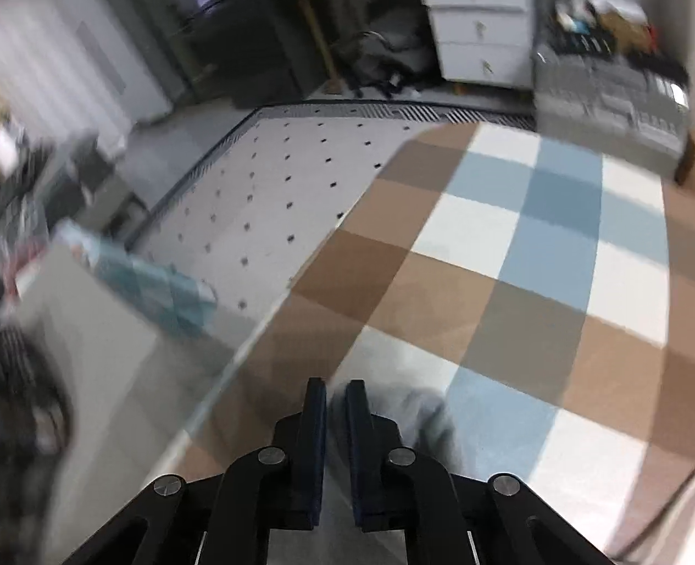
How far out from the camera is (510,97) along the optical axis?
947 mm

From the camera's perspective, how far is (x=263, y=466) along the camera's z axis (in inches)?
2.64

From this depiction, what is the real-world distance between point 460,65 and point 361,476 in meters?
1.159

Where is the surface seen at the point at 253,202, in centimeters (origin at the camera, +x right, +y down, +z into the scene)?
(-30.7, -26.4, 106.0)

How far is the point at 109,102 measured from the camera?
1805 millimetres

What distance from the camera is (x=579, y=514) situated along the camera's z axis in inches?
3.98

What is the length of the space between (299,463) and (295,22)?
1.488 metres

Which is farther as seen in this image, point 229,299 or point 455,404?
point 229,299

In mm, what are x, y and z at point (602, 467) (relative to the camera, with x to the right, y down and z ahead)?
(125, 87, 110)

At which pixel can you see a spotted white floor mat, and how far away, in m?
[271, 183], 1.091 m

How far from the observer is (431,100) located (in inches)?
41.91

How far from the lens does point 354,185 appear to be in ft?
3.155

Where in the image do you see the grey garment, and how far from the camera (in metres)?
(414, 414), 0.144 metres

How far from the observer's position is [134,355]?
0.187 m

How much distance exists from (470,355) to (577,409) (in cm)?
6.6

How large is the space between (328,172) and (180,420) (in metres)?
0.944

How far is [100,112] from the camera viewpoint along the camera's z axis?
5.899 feet

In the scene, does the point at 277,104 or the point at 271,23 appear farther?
the point at 277,104

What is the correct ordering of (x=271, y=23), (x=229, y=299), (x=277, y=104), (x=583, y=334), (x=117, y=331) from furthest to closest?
(x=277, y=104)
(x=271, y=23)
(x=229, y=299)
(x=117, y=331)
(x=583, y=334)
